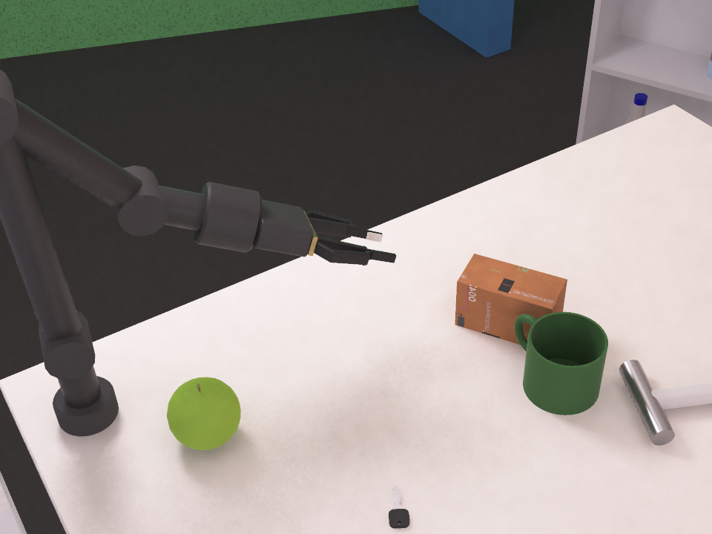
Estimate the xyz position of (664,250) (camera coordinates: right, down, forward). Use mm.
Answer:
(430, -23, 1390)

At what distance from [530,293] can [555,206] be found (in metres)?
0.292

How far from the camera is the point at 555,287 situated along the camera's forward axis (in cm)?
122.7

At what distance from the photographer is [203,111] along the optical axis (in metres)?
3.423

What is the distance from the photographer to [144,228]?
1.094m

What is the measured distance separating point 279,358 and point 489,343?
26.5 centimetres

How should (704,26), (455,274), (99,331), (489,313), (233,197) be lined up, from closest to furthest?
1. (233,197)
2. (489,313)
3. (455,274)
4. (704,26)
5. (99,331)

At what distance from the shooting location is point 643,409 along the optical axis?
1148 mm

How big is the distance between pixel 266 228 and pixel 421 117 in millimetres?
2311

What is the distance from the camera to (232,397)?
1129mm

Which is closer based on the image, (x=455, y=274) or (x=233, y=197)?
(x=233, y=197)

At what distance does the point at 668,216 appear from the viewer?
4.749 feet

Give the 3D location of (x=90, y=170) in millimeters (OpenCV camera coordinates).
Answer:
(-268, -98, 1008)

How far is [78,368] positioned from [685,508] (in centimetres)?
67.7

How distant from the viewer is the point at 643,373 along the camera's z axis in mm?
1185

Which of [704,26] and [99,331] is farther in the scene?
[99,331]

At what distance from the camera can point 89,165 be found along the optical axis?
1.006 metres

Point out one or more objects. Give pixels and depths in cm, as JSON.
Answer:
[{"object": "box", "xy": [504, 297], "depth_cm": 122.2}, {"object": "key", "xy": [398, 512], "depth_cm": 107.2}]
